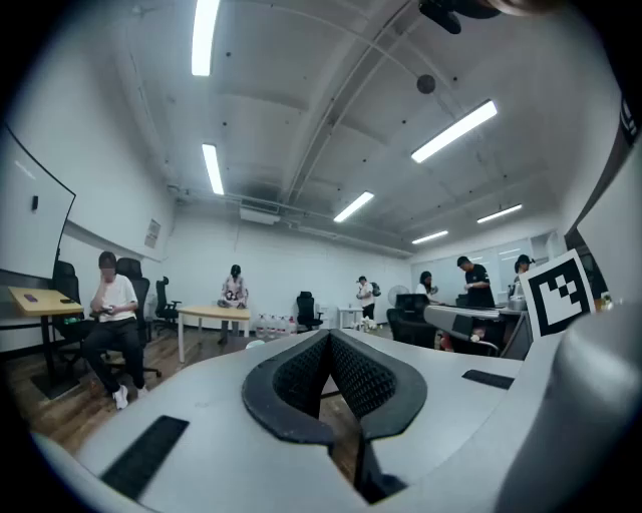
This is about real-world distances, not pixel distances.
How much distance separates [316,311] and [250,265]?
2.17 m

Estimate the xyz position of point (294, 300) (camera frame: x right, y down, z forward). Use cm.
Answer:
(-88.4, 121.5, 400.6)

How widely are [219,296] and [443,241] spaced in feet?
24.32

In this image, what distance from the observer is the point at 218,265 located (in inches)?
131.27

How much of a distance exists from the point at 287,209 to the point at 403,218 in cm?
395.3

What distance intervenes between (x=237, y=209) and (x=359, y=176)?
10.985ft

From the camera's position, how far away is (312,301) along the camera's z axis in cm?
406.9

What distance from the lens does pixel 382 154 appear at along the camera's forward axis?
2.58 m

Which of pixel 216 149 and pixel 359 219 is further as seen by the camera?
pixel 359 219

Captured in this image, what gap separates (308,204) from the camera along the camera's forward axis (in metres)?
4.43

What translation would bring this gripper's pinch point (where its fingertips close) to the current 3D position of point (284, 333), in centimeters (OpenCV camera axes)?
(-100.0, 176.3, 315.2)

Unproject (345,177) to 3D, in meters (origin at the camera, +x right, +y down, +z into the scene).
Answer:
(0.434, -1.815, 3.294)

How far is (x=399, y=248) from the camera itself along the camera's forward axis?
602.6 cm

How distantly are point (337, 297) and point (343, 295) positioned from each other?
22.8 cm

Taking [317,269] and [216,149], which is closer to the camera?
[216,149]

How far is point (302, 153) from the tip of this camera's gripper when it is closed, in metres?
2.95

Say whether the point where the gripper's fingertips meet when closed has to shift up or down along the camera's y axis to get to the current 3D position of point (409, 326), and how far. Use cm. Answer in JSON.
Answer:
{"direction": "down", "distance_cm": 62.7}

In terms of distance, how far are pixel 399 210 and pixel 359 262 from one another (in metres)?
2.18

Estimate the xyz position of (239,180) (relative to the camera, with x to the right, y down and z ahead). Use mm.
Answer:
(-2075, -1780, 3102)

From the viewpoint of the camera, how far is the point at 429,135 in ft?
6.44

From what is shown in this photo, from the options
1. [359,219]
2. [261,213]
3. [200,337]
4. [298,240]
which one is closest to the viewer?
[200,337]

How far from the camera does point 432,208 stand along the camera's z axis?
4235mm

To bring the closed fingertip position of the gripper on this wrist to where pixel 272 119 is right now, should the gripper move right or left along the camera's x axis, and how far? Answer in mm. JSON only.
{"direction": "left", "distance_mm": 854}

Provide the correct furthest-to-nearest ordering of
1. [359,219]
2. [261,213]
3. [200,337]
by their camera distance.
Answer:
[359,219]
[261,213]
[200,337]

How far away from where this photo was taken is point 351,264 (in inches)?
199.42

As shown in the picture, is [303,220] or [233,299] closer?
[233,299]

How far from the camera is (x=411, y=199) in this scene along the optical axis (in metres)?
3.95
